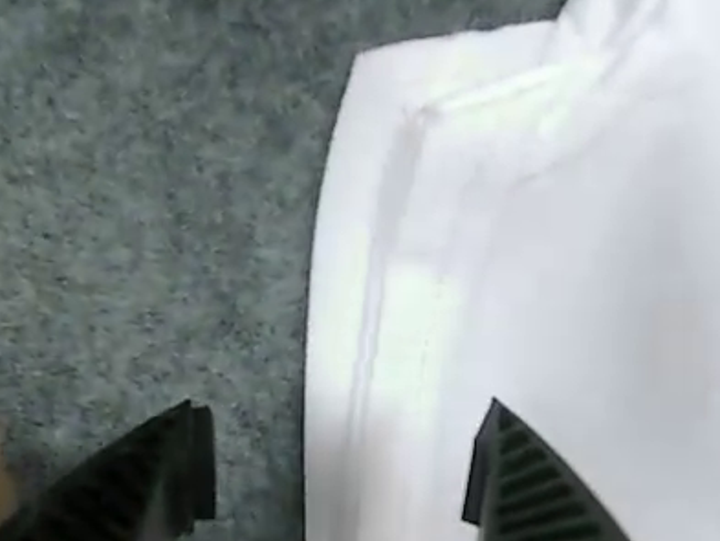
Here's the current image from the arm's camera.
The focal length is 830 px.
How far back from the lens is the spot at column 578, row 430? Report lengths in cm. It's 16.8 cm away.
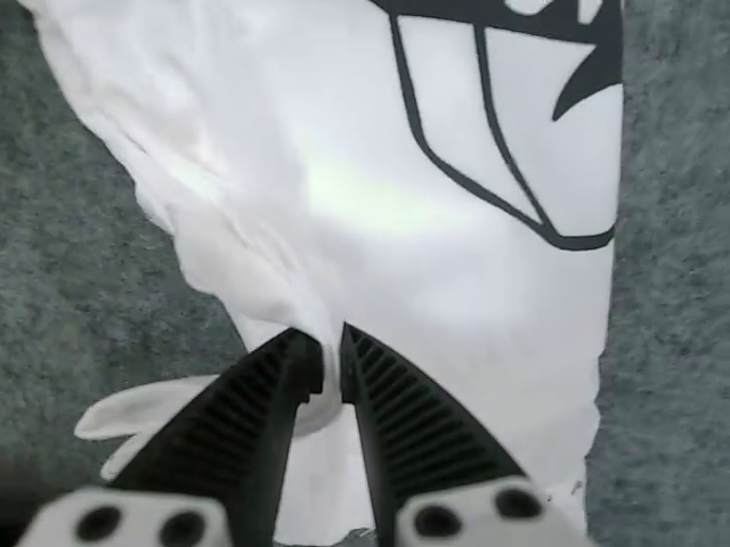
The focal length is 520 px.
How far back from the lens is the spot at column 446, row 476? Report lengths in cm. It's 8.4 cm away.
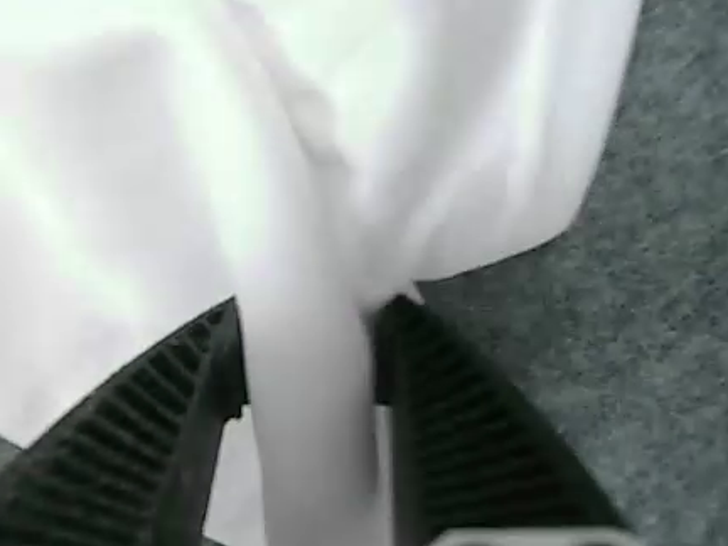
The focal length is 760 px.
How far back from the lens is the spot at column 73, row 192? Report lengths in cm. It's 12.8 cm away.
